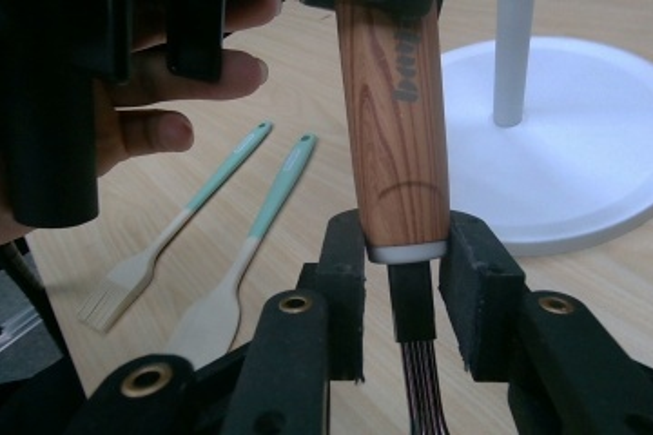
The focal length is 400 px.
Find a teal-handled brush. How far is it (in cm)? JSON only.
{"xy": [126, 281], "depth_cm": 26.1}
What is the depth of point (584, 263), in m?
0.201
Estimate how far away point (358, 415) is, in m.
0.181
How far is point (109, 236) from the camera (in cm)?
30.5
